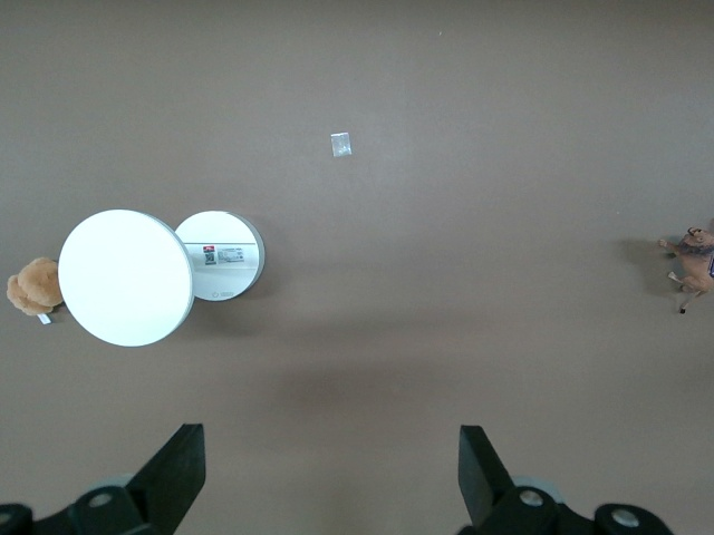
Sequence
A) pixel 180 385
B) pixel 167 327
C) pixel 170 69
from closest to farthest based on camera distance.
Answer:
pixel 167 327, pixel 170 69, pixel 180 385

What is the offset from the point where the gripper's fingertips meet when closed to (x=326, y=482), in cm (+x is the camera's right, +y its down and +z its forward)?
(-4.0, 24.7, 47.0)

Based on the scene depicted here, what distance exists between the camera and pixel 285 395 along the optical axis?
2.025 ft

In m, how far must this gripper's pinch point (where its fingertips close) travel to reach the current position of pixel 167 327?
0.253

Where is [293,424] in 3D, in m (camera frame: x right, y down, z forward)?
(-0.096, 0.219, 0.623)

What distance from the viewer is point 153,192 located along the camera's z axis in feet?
1.905

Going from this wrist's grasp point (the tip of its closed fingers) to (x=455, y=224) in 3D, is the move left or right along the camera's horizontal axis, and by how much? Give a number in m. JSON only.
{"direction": "right", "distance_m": 0.141}

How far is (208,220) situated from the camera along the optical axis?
55.5 cm

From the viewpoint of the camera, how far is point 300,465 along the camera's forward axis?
630 millimetres

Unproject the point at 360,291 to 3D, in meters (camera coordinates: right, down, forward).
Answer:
(0.001, 0.027, 0.602)

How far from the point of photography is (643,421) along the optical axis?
0.633 meters

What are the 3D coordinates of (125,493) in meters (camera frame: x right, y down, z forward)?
(-0.059, 0.055, 0.107)

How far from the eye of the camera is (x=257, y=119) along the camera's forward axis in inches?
22.53

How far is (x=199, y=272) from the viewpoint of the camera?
0.566m

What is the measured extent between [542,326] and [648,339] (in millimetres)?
158

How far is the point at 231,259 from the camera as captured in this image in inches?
22.37

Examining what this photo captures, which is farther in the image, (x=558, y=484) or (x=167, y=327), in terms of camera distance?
(x=558, y=484)

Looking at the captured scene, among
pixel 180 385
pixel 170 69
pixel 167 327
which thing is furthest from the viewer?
pixel 180 385

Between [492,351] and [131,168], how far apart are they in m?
0.558

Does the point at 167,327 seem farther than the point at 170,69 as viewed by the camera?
No

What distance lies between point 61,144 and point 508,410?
72.0 cm

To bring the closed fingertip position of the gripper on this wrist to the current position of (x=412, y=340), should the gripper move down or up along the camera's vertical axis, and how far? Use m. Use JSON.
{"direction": "down", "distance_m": 0.034}

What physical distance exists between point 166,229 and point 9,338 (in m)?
0.433

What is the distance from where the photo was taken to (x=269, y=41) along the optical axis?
56.1 cm

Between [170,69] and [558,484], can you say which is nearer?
[170,69]

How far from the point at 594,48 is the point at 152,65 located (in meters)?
0.584

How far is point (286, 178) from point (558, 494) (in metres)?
0.607
